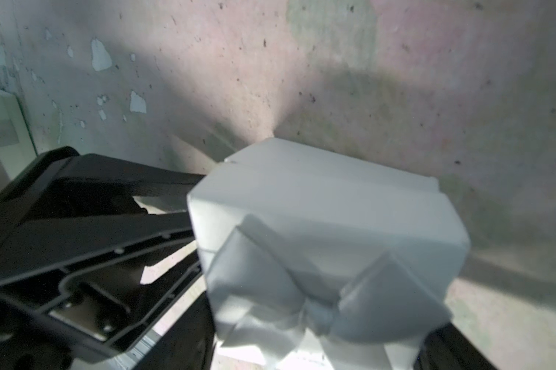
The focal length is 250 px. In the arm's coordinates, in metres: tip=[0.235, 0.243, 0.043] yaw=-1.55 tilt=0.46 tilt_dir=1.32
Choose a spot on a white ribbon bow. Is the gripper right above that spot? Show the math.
White ribbon bow: at (385, 307)
Spot straight below the gripper: (305, 298)
Error right in the picture ≈ 0.028 m
Error up in the picture ≈ 0.023 m, after correcting for the viewing angle (in raw pixels, the point is below the landing spot)
Picture right, in the arm's axes = (cos(yaw), sin(yaw)) = (cos(-1.55), sin(-1.55)) = (0.021, -1.000)
Picture up, in the arm's axes = (-sin(yaw), cos(yaw)) = (1.000, 0.021)
Move = error right · picture right + error up · picture up = 0.028 · (0.021, -1.000) + 0.023 · (1.000, 0.021) = (0.024, -0.028) m
New position = tip + move = (0.235, 0.243) + (0.024, -0.028) = (0.259, 0.215) m
Distance to move = √(0.024² + (-0.028)²) = 0.037 m
Lined up (within 0.02 m)? 0.037 ≥ 0.02, so no
